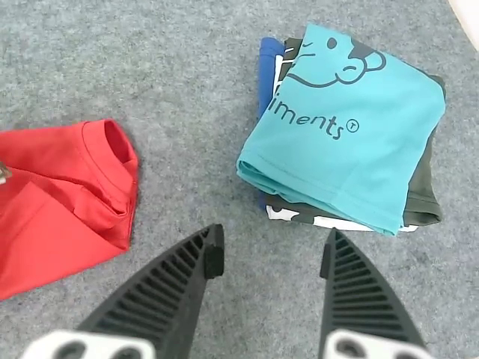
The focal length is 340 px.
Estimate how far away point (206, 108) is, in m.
0.334
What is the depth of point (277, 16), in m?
0.382
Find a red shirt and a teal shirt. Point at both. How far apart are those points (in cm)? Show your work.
Red shirt: pixel (69, 196), depth ~ 26.9 cm
Teal shirt: pixel (337, 143), depth ~ 28.5 cm
Gap in the image plane ~ 22.1 cm
Depth gap = 28.5 - 26.9 = 1.6 cm
Total distance = sqrt(gap in the image plane**2 + depth gap**2) = sqrt(22.1**2 + 1.6**2) = 22.2 cm
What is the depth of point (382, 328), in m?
0.082
